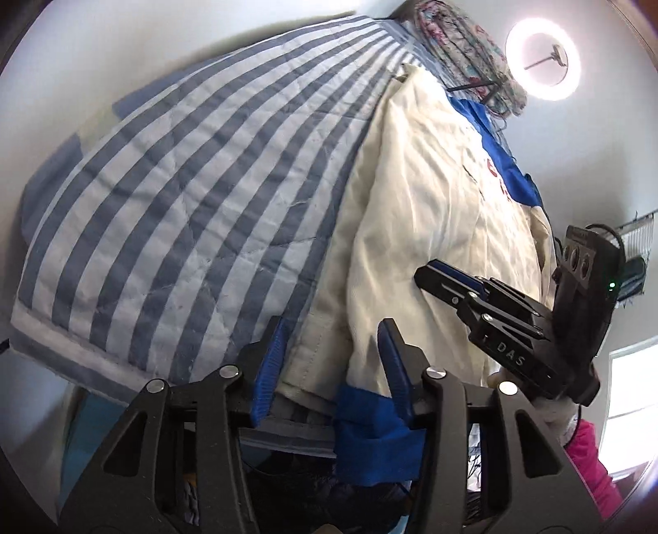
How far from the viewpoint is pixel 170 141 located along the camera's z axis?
0.11m

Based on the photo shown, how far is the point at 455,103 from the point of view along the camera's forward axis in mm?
460

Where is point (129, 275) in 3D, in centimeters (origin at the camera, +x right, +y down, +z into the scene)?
(-9.1, 0.6, 9.0)

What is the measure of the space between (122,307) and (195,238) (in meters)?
0.05

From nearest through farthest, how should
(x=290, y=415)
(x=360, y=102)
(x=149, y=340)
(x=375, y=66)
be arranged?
(x=149, y=340) < (x=290, y=415) < (x=360, y=102) < (x=375, y=66)

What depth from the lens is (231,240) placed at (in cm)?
12.5

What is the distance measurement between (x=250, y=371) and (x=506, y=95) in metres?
1.45

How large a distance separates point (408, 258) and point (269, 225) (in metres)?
0.10

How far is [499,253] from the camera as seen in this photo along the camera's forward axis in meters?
0.33

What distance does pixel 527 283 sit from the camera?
0.41 metres

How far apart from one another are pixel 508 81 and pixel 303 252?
1350 millimetres

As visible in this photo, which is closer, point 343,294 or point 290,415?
point 290,415

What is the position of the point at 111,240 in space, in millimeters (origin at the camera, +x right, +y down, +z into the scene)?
(-102, -10, 87)

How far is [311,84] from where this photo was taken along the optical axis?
19.3cm

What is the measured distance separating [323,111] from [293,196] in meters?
0.10

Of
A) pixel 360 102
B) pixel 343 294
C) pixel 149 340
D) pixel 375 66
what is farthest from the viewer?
pixel 375 66

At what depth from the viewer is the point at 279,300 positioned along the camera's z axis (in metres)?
0.13

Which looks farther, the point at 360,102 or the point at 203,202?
the point at 360,102

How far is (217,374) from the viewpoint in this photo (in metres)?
0.07

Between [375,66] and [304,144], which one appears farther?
[375,66]

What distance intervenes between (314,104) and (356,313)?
0.17 meters

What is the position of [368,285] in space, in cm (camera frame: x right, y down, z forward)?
(2.4, 1.4, 15.0)

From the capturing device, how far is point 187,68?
0.12 m
